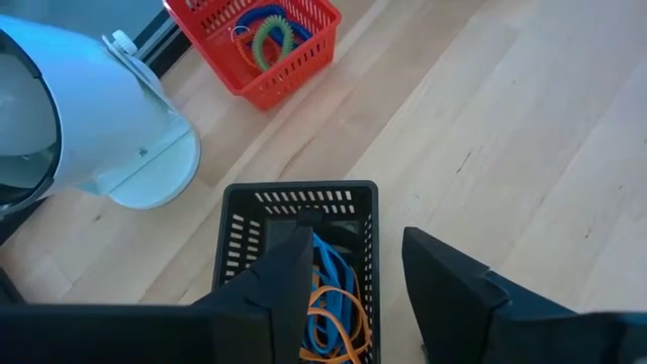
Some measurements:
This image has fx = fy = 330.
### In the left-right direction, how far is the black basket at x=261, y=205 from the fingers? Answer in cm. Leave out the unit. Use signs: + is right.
-6.3

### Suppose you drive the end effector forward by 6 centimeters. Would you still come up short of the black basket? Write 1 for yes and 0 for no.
1

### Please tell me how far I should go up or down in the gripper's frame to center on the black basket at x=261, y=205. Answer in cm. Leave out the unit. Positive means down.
5.0

